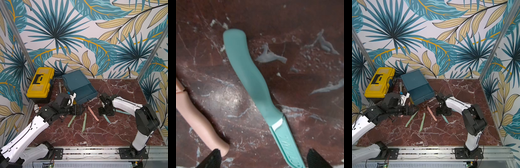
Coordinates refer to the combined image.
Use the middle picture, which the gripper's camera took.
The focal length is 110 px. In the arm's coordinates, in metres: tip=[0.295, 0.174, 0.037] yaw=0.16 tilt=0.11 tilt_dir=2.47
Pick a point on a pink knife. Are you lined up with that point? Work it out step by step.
Pink knife: pixel (176, 92)
Spot straight below the gripper: (265, 129)
Offset right in the image ≈ -0.088 m
Offset up in the image ≈ 0.045 m
Image right, in the arm's axes = (cos(yaw), sin(yaw)) = (cos(0.16), sin(0.16)) = (0.987, 0.159)
Image up, in the arm's axes = (-sin(yaw), cos(yaw)) = (-0.159, 0.987)
Move = offset right · image right + offset up · image up = -0.088 · (0.987, 0.159) + 0.045 · (-0.159, 0.987) = (-0.094, 0.030) m
Target = tip + move = (0.295, 0.174) + (-0.094, 0.030) = (0.201, 0.204) m
Length of the move = √((-0.094)² + 0.030²) = 0.099 m
Lined up (within 0.02 m)? 0.099 ≥ 0.02, so no
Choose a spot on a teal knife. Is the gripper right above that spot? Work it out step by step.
Teal knife: pixel (255, 85)
Spot straight below the gripper: (265, 129)
Offset right in the image ≈ -0.010 m
Offset up in the image ≈ 0.053 m
Image right, in the arm's axes = (cos(yaw), sin(yaw)) = (cos(0.16), sin(0.16)) = (0.987, 0.159)
Image up, in the arm's axes = (-sin(yaw), cos(yaw)) = (-0.159, 0.987)
Move = offset right · image right + offset up · image up = -0.010 · (0.987, 0.159) + 0.053 · (-0.159, 0.987) = (-0.018, 0.051) m
Target = tip + move = (0.295, 0.174) + (-0.018, 0.051) = (0.277, 0.225) m
Length of the move = √((-0.018)² + 0.051²) = 0.054 m
Lined up (within 0.02 m)? 0.054 ≥ 0.02, so no
